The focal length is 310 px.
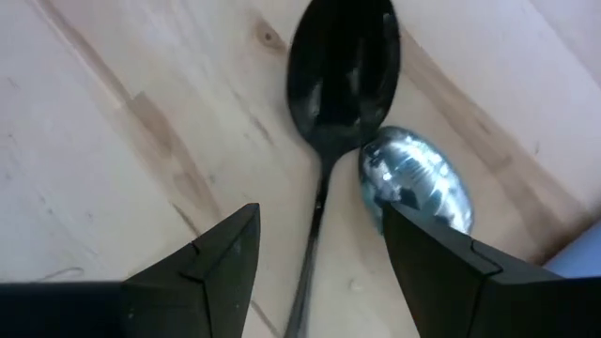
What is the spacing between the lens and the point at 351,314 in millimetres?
151

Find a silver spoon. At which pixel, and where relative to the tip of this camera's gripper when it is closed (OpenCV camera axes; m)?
[413, 183], offset (0.038, -0.012, 0.021)

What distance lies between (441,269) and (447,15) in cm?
11.7

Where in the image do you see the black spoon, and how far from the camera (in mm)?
[340, 66], 125 mm

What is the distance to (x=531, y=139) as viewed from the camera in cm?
13.8

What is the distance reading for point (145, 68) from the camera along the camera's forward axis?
146mm

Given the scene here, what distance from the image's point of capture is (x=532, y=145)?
138mm

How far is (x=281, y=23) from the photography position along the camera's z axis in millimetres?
140

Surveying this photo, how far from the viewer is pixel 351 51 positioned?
0.403 ft

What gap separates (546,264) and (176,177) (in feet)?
0.576

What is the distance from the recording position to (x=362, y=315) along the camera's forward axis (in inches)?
5.94

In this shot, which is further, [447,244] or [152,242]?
[152,242]

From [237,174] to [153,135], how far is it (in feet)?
0.148

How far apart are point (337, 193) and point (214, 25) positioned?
0.320 ft

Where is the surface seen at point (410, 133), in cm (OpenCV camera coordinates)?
(5.0, -1.6, 13.6)

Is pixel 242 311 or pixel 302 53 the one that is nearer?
pixel 242 311

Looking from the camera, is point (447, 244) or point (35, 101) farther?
point (35, 101)

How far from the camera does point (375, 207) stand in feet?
0.446

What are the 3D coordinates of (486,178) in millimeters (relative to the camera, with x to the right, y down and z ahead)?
(87, 5, 141)
